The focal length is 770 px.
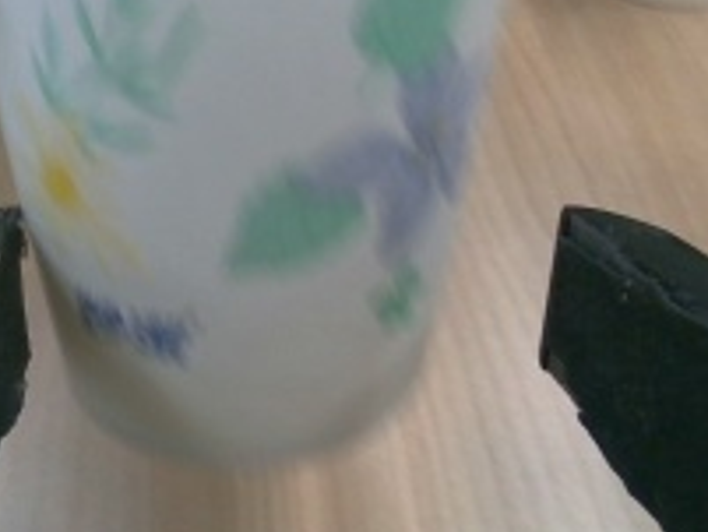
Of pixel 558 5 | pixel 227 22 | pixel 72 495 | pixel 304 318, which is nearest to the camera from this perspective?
pixel 227 22

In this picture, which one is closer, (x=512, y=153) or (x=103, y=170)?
(x=103, y=170)

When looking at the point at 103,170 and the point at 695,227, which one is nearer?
the point at 103,170

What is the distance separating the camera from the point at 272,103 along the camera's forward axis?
0.298 ft

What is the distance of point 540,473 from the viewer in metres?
0.197

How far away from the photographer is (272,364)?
117 mm

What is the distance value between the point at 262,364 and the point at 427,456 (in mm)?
95

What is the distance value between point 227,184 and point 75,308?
2.9 centimetres

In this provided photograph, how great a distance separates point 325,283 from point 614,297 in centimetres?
3.8

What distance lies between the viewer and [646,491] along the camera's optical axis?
9.0 cm

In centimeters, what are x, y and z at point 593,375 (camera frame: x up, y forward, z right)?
(-1.3, 9.7, 2.7)

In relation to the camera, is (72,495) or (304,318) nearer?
(304,318)

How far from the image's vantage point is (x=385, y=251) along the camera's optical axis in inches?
4.38

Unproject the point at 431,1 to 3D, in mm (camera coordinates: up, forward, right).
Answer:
(31, 91, 9)

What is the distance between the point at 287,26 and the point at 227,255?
33 millimetres

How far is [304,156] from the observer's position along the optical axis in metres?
0.096

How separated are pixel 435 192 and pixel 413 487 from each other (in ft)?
0.350

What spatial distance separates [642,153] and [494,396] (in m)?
0.098

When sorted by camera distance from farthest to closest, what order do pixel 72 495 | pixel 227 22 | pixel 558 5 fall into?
pixel 558 5 → pixel 72 495 → pixel 227 22

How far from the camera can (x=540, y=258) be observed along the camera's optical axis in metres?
0.232

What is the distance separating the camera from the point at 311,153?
0.315 ft

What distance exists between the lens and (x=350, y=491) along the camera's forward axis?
0.195 metres

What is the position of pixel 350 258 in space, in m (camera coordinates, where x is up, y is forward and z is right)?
(0.001, 0.109, -0.001)
